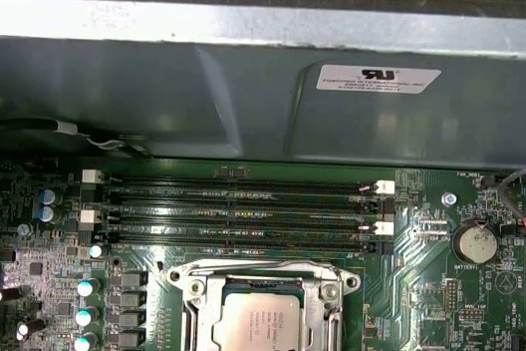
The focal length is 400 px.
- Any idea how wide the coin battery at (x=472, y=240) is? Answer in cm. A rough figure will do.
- 2 cm
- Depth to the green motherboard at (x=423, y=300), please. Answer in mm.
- 211 mm
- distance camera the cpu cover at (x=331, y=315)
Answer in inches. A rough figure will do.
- 8 in
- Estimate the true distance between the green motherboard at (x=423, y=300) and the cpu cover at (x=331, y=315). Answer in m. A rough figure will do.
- 0.05 m
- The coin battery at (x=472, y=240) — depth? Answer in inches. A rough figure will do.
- 8 in
